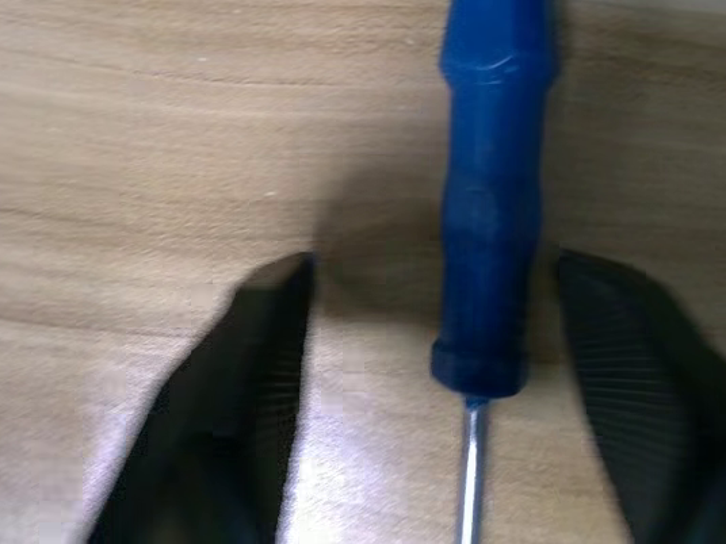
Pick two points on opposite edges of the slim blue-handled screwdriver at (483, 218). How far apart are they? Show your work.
True span: about 1.7 cm
Edge pixels: (443, 217), (541, 220)
Span in the image = sqrt((541 - 443)^2 + (220 - 217)^2) = 98 px
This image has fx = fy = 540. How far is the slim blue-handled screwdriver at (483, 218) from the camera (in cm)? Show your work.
Distance = focal length * true span / span in the image = 540 * 1.7 / 98 = 9.4 cm
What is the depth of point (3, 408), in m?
0.106
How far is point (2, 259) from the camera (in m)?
0.106
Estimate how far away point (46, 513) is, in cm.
10.6
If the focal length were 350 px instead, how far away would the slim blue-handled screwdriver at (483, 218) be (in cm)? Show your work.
Distance = focal length * true span / span in the image = 350 * 1.7 / 98 = 6.1 cm
